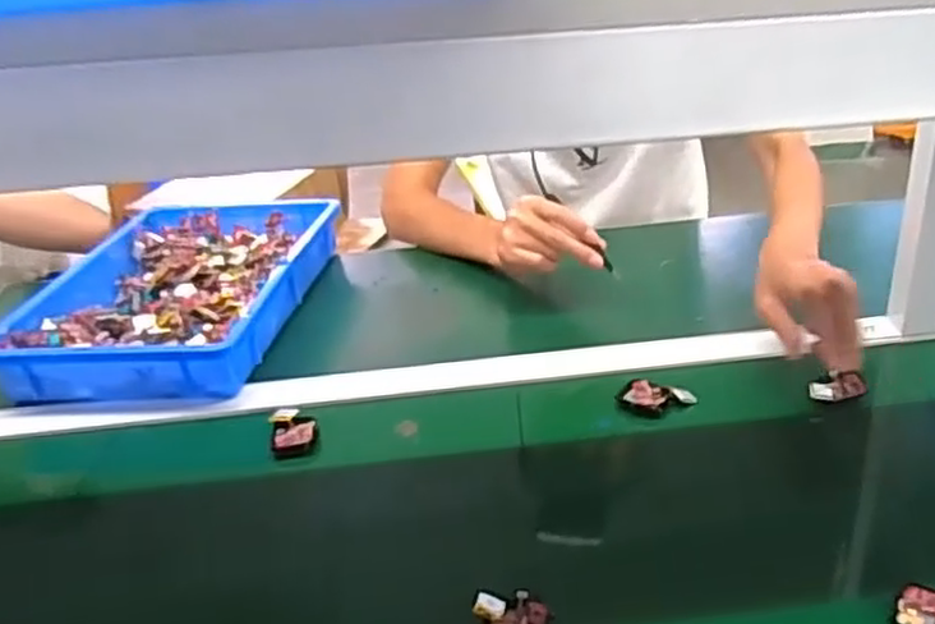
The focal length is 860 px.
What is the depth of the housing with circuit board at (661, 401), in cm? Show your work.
Endpoints: (620, 390), (689, 408)
True size ≈ 6.7 cm
Apparent size = √((689 − 620)² + (408 − 390)²) = 71 px
Distance from the camera = focal length × true size / apparent size = 860 × 6.7 / 71 = 81.2 cm
